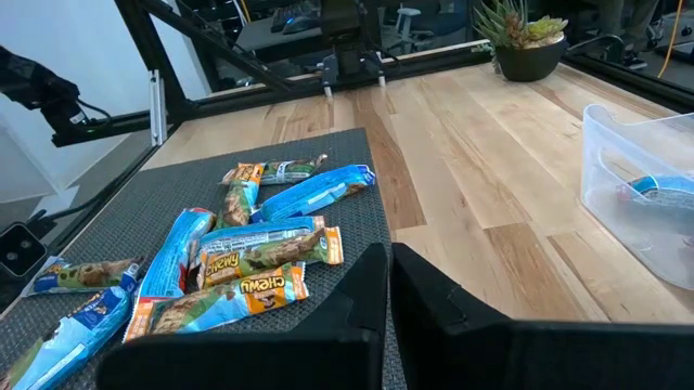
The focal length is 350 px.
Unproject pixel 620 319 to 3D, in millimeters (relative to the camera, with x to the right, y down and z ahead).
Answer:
(166, 75, 214)

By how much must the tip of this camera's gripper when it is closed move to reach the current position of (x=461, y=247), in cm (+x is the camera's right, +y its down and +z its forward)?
(8.1, 2.3, 17.9)

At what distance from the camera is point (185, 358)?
1.43 inches

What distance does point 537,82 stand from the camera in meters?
0.56

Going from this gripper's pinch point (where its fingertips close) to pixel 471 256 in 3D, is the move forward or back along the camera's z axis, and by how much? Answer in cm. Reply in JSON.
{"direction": "forward", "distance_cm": 16.9}

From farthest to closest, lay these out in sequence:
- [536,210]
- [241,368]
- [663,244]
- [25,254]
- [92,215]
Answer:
1. [92,215]
2. [25,254]
3. [536,210]
4. [663,244]
5. [241,368]

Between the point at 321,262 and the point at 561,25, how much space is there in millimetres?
522

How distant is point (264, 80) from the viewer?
2.341ft

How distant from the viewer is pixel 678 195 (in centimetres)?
20.8

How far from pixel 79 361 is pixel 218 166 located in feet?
0.97

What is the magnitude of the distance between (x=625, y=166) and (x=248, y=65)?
2.134 ft

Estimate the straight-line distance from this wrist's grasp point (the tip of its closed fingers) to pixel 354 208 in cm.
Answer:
25.0

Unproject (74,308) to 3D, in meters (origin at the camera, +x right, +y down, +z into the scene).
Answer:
(-0.238, 0.097, 0.306)

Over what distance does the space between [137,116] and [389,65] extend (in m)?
0.51

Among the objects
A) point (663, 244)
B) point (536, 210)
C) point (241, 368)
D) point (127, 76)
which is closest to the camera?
point (241, 368)

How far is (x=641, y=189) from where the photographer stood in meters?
0.24

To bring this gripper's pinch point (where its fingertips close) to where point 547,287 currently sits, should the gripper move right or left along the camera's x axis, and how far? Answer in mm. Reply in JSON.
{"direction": "right", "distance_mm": 126}

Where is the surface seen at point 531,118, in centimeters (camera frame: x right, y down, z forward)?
(23.8, -10.1, 45.7)

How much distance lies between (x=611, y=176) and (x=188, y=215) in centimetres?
37.4

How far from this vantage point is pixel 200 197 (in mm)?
433

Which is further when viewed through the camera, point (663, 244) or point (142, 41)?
point (142, 41)

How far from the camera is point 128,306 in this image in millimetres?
285

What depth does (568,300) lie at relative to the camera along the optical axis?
230mm

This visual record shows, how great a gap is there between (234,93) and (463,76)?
0.45 m

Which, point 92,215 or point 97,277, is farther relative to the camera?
point 92,215

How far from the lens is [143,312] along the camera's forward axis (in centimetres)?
26.8

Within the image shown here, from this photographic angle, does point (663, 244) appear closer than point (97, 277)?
Yes
